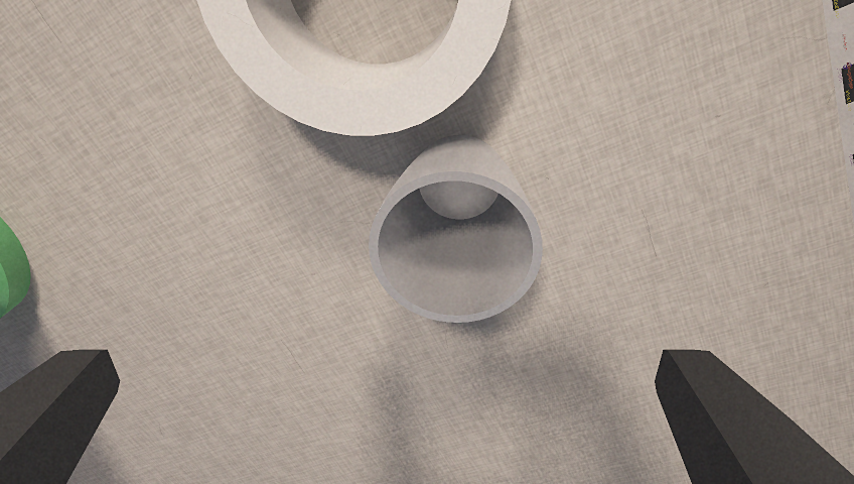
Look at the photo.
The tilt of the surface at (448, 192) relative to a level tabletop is 0 degrees.
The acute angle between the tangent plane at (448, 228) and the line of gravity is 11 degrees.
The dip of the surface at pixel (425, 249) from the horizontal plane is 81 degrees.
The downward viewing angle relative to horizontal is 61 degrees.
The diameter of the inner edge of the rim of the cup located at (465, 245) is 5.8 cm.
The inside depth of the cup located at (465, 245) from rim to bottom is 6.8 cm.
